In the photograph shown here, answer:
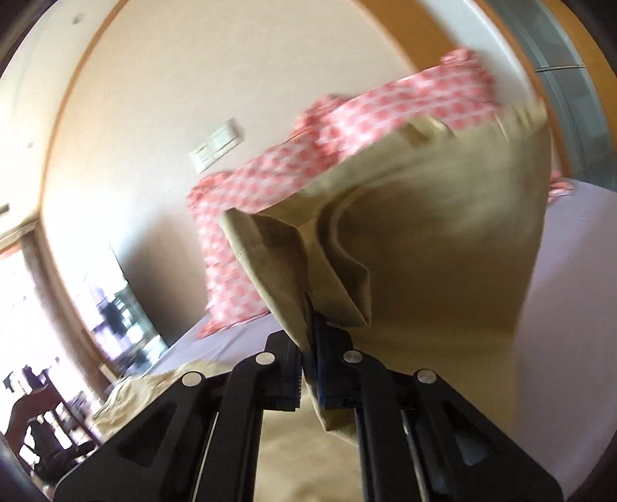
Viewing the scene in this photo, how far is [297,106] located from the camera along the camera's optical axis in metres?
0.543

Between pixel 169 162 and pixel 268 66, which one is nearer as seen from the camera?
pixel 268 66

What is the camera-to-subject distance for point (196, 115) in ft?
2.020

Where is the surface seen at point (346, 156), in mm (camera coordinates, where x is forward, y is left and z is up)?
(505, -85, 216)

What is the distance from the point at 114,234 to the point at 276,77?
110.2 cm

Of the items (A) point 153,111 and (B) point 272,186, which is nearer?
(B) point 272,186

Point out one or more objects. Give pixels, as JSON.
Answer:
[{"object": "pants", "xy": [424, 247]}]

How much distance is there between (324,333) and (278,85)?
65.8cm

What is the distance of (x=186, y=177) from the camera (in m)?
0.708

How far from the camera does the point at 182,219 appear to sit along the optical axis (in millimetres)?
776

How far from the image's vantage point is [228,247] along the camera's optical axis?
590mm

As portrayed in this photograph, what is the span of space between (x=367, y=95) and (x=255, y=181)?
1.100 ft

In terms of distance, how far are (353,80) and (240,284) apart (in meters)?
0.585

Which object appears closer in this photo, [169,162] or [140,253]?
[169,162]

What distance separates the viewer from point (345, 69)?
472mm

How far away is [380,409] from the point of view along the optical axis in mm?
50

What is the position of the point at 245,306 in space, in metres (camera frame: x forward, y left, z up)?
(0.535, 0.149, -0.130)

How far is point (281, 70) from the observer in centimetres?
50.9
